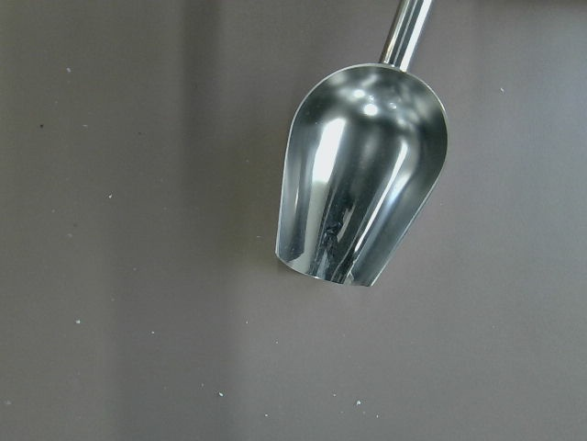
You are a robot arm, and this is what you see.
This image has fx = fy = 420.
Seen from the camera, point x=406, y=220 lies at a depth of 280 mm.
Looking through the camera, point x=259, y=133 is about 302 mm away.
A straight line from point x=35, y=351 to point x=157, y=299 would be 101 mm long.
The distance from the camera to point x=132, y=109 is 300 mm.
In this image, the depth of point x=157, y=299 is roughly 313 mm.
